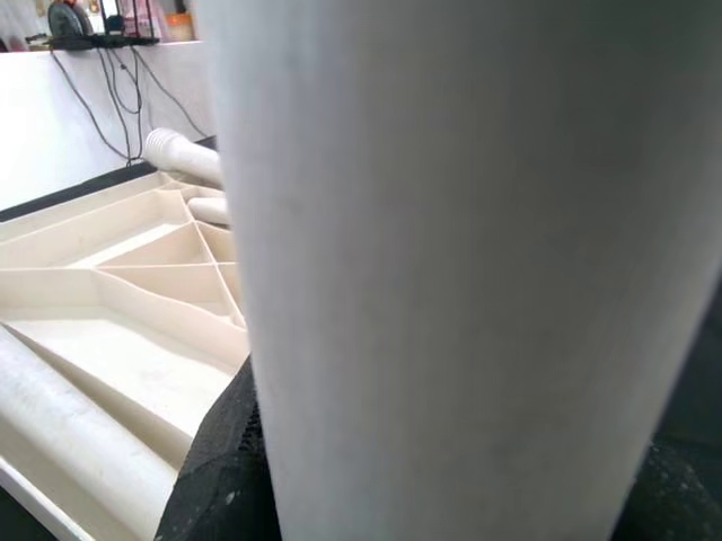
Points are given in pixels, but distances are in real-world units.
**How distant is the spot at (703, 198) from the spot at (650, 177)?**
0.8 cm

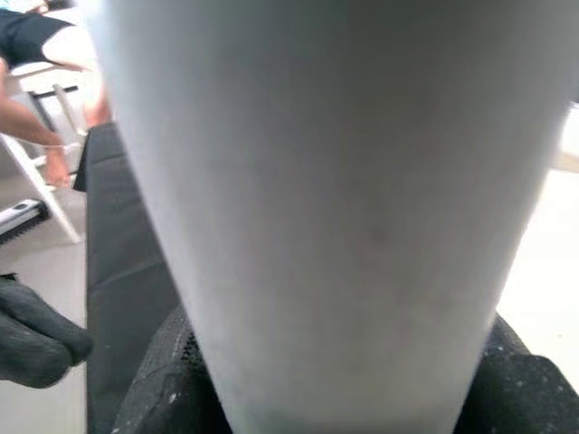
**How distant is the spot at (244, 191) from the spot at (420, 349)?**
3.6 cm

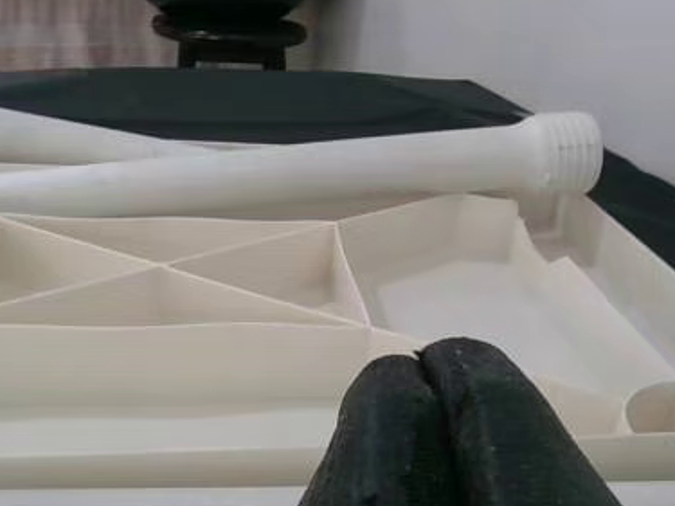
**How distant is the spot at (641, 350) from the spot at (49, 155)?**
32.7 cm

